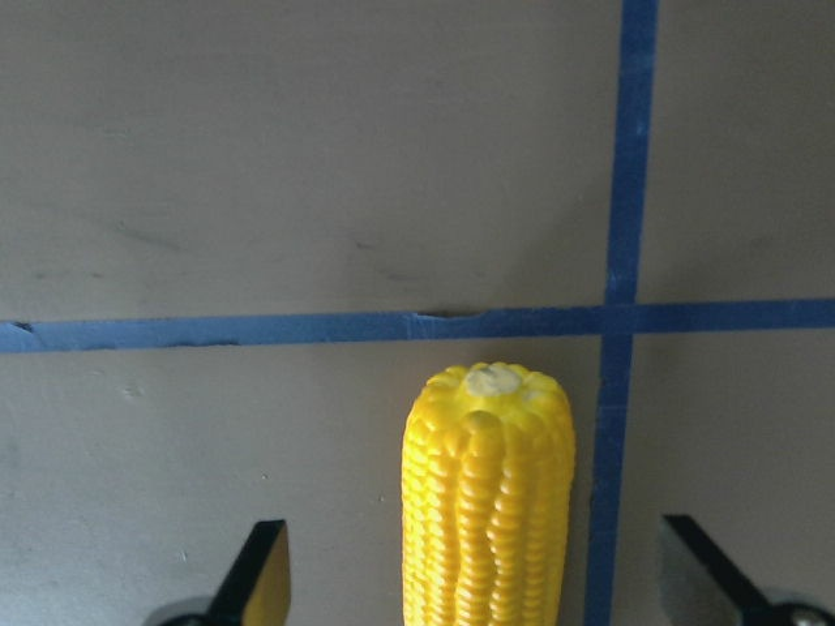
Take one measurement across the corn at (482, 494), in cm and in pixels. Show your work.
Actual size: about 4.7 cm
Edges: (402, 494), (568, 494)
Size in the image = 568 - 402 = 166 px
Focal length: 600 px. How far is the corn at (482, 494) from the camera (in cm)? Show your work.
Depth = focal length * actual size / size in the image = 600 * 4.7 / 166 = 17.0 cm
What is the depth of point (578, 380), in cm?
19.8
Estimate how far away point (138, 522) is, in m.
0.217
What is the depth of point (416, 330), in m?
0.193
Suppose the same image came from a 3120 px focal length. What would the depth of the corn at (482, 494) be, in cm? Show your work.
Depth = focal length * actual size / size in the image = 3120 * 4.7 / 166 = 88.3 cm
